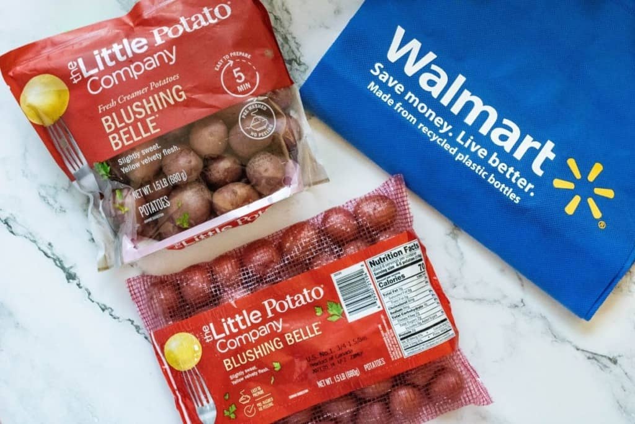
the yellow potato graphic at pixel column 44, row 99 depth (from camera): 710 mm
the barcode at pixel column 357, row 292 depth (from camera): 737 mm
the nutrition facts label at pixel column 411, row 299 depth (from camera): 739 mm
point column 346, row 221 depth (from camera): 750 mm
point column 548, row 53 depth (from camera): 757 mm
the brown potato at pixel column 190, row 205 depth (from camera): 719 mm
